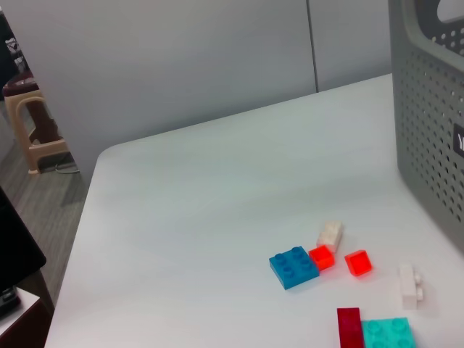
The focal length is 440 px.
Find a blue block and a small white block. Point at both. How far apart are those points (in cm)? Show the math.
Blue block: pixel (293, 267), depth ≈ 36.4 cm
Small white block: pixel (329, 237), depth ≈ 38.4 cm
Difference in the image plane ≈ 4.0 cm
Depth difference = 38.4 - 36.4 = 2.0 cm
Straight-line distance = √(difference in the image plane² + depth difference²) = √(4.0² + 2.0²) = 4.5 cm
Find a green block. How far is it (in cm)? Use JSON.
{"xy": [387, 333], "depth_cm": 29.8}
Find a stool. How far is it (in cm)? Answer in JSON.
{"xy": [22, 92], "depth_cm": 213.2}
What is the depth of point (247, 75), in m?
0.661
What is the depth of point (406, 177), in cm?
42.1
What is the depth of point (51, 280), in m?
1.632
